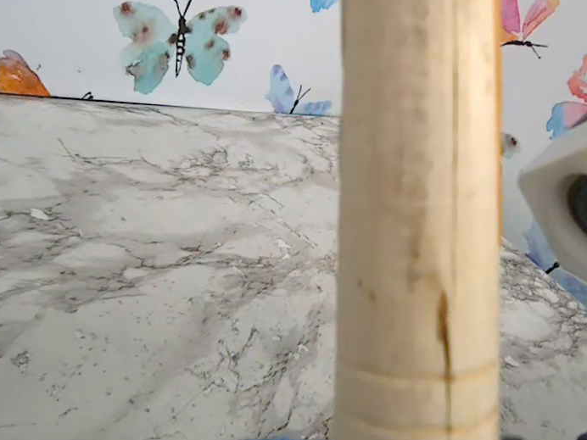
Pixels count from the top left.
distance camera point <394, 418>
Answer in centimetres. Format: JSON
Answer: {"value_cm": 7.0}
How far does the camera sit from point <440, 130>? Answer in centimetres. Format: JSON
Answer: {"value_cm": 6.5}
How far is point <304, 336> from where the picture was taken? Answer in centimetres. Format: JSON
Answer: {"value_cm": 42.3}
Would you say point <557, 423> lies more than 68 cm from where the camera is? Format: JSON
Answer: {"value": false}
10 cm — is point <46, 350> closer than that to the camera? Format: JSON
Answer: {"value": false}
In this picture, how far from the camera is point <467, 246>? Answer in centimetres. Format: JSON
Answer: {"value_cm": 6.7}
